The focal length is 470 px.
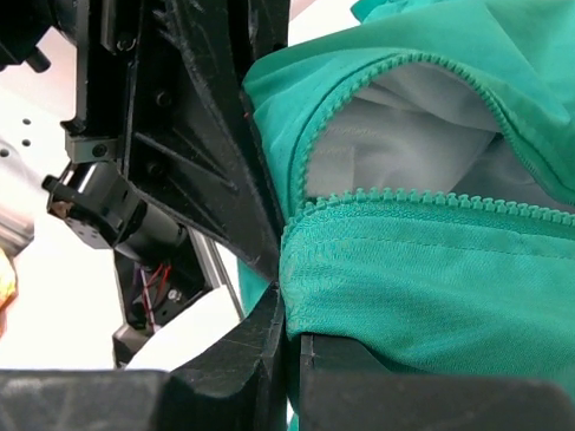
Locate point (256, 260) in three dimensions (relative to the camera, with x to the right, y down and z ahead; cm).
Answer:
(-1.1, 1.6, 16.5)

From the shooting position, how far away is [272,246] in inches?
6.29

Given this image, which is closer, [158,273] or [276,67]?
[276,67]

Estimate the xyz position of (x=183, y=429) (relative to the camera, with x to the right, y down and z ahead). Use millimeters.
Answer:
(-8, 17, 37)

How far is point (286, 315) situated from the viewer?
0.107m

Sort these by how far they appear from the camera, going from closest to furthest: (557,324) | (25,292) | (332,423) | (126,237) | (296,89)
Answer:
(332,423) < (557,324) < (296,89) < (126,237) < (25,292)

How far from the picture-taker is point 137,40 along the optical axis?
6.57 inches

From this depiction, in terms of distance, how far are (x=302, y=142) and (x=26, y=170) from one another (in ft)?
1.201

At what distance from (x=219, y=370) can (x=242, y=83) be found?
0.114 m

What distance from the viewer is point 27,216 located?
2.570ft

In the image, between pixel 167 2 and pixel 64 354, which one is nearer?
pixel 167 2

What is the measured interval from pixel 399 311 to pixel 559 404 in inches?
2.58

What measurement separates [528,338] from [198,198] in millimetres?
127

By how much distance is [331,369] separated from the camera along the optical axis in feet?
0.252

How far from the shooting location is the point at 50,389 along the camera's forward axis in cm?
3.4

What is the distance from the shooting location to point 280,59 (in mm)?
163

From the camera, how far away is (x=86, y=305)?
57.6cm

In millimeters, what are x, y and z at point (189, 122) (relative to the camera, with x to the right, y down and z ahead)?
(-37, -35, 178)

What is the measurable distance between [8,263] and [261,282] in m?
0.707

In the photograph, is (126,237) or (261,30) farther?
(126,237)

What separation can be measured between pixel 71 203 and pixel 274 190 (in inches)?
12.81

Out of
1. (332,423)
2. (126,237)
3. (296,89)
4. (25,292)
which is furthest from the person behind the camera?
(25,292)

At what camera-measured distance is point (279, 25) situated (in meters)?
0.180
